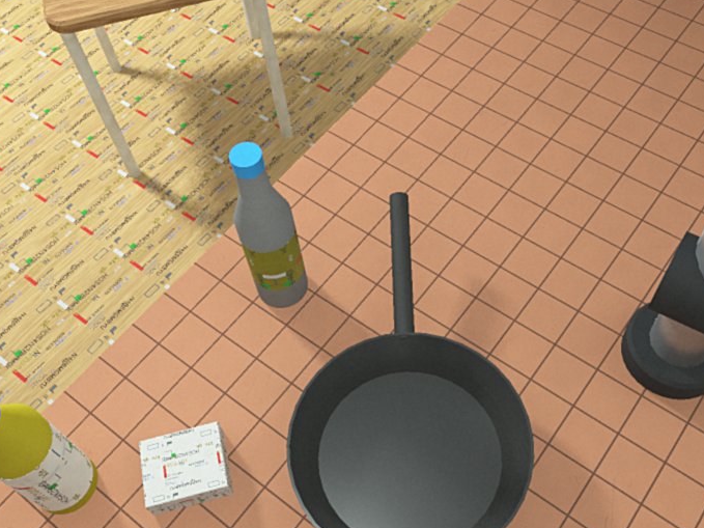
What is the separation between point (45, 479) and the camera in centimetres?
69.4

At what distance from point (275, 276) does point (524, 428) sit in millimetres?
303

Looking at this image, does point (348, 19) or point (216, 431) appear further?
point (348, 19)

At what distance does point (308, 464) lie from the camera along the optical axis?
2.482ft

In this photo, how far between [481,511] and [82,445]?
1.376 feet

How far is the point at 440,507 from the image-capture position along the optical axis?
73.8 cm

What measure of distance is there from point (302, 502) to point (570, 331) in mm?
349

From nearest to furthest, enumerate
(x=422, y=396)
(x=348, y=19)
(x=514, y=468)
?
(x=514, y=468) < (x=422, y=396) < (x=348, y=19)

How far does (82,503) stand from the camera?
0.766 m

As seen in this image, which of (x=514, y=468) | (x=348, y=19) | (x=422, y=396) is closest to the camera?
(x=514, y=468)

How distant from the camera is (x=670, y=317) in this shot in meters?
0.704

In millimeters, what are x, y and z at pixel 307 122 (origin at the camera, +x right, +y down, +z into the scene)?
(-111, -352, 1916)

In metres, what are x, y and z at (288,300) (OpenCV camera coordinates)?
(-0.072, 0.041, 0.868)

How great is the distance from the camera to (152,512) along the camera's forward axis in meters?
0.752

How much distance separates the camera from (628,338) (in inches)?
31.16

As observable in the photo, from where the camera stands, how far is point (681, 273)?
672 mm

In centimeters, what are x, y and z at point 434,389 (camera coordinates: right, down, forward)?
(8.8, 13.4, 80.7)

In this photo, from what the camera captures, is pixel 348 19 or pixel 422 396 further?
pixel 348 19

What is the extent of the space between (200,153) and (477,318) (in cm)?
119.9

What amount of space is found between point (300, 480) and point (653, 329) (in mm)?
390

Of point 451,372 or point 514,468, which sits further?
point 451,372

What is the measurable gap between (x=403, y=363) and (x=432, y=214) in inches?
8.37

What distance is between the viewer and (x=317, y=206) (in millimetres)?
956
